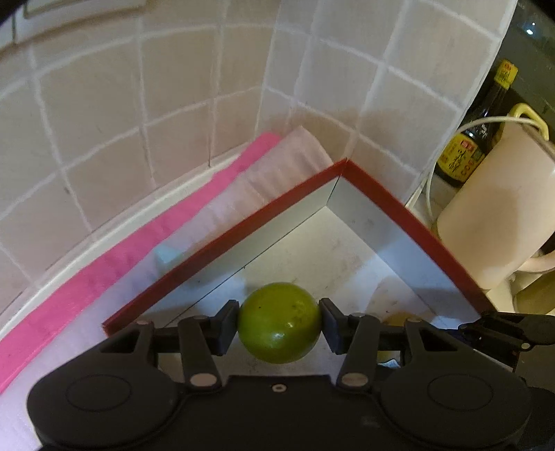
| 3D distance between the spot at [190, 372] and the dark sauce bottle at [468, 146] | 49.4 centimeters |
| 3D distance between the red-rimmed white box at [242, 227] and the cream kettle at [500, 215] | 31.9 centimeters |
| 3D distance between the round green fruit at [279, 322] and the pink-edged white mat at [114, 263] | 16.1 centimeters |
